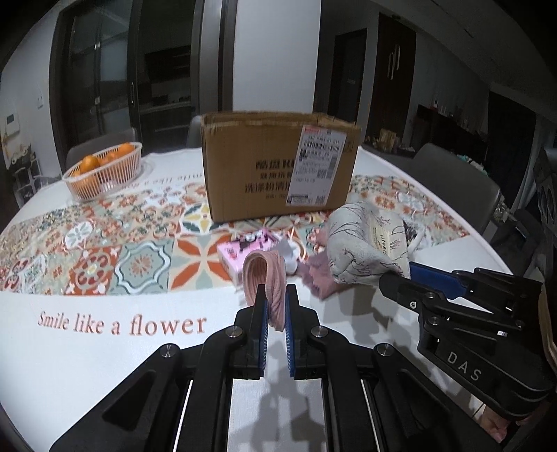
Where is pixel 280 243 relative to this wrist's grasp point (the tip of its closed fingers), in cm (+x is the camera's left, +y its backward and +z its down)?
(-0.5, -10.3, -2.7)

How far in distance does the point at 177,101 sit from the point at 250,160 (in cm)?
353.1

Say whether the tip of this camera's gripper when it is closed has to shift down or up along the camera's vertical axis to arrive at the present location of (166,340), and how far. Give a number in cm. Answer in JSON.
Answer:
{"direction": "down", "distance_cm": 6.7}

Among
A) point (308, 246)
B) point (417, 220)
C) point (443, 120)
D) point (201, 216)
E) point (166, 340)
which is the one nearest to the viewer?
point (166, 340)

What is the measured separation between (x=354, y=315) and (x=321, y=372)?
164mm

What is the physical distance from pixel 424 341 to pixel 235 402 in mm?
148

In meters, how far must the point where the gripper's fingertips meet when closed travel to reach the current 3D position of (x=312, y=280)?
0.118

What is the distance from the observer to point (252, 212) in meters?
0.320

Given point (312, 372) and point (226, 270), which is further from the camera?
point (226, 270)

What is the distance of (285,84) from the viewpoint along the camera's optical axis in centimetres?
120.2

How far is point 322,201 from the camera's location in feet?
1.131

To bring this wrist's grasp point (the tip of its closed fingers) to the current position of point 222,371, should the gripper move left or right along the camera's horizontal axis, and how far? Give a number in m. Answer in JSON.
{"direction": "left", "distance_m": 0.017}

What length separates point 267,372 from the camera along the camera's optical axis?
0.523ft

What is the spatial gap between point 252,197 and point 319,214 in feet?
0.399

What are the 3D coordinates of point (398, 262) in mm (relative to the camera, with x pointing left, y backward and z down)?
(-93, -143, 20)

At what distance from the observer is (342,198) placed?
35.4 cm

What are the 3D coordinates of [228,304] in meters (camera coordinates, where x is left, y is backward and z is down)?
(0.049, -0.212, 0.071)

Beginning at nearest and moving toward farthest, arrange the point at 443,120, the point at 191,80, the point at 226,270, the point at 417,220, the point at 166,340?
the point at 166,340 → the point at 226,270 → the point at 417,220 → the point at 191,80 → the point at 443,120

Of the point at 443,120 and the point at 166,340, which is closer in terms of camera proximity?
the point at 166,340

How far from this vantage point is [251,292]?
0.135 m

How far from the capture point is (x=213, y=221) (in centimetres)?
31.2

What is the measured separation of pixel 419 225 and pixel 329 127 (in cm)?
26.2

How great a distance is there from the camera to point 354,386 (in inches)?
1.94

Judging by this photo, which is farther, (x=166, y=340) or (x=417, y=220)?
(x=417, y=220)

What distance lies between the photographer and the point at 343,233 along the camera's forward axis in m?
0.141

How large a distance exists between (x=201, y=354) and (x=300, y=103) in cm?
161.0

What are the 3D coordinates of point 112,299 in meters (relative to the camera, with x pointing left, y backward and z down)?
(0.197, -0.195, 0.076)
